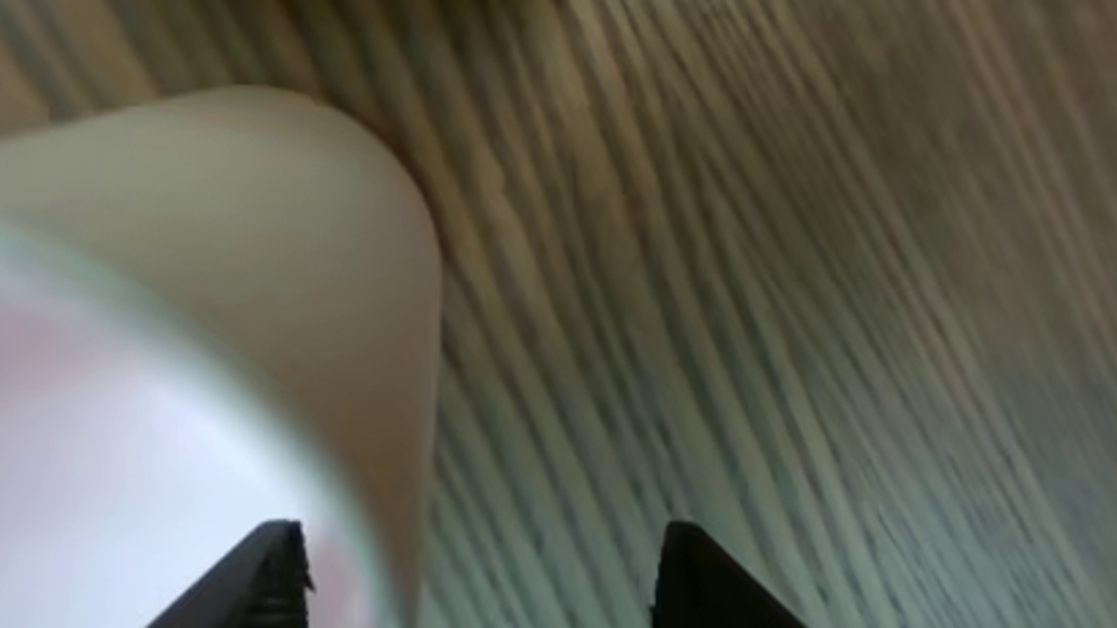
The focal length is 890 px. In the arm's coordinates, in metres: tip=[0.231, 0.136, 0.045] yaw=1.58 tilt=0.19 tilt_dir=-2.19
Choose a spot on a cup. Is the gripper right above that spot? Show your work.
Cup: pixel (28, 361)
Going straight down, the gripper lands at: (535, 334)
Error right in the picture: about -0.070 m
Error up in the picture: about 0.006 m, ignoring height (the point only appears below the landing spot because of the viewpoint)
Picture right, in the arm's axes = (cos(yaw), sin(yaw)) = (cos(1.58), sin(1.58)) = (-0.009, 1.000)
Picture up, in the arm's axes = (-sin(yaw), cos(yaw)) = (-1.000, -0.009)
Move = error right * picture right + error up * picture up = -0.070 * (-0.009, 1.000) + 0.006 * (-1.000, -0.009) = (-0.005, -0.070) m
Target = tip + move = (0.231, 0.136) + (-0.005, -0.070) = (0.226, 0.066) m
Length of the move = sqrt((-0.005)^2 + (-0.070)^2) = 0.070 m
Lined up (within 0.02 m)? 0.070 >= 0.02, so no
